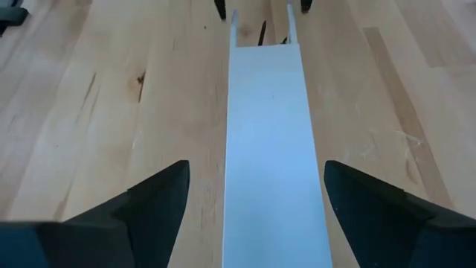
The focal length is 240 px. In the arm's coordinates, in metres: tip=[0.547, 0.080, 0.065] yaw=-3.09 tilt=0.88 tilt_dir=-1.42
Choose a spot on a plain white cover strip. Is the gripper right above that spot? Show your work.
Plain white cover strip: pixel (275, 230)
Spot straight below the gripper: (262, 189)
Error right in the image: about 0.006 m
Error up in the image: about -0.020 m
Image right, in the arm's axes = (cos(yaw), sin(yaw)) = (cos(-3.09), sin(-3.09)) = (-0.999, -0.052)
Image up, in the arm's axes = (-sin(yaw), cos(yaw)) = (0.052, -0.999)
Move = error right * image right + error up * image up = 0.006 * (-0.999, -0.052) + (-0.020) * (0.052, -0.999) = (-0.007, 0.020) m
Goal = tip + move = (0.547, 0.080) + (-0.007, 0.020) = (0.540, 0.100) m
Length of the move = sqrt((-0.007)^2 + 0.020^2) = 0.021 m
Lined up (within 0.02 m)? 0.021 >= 0.02, so no
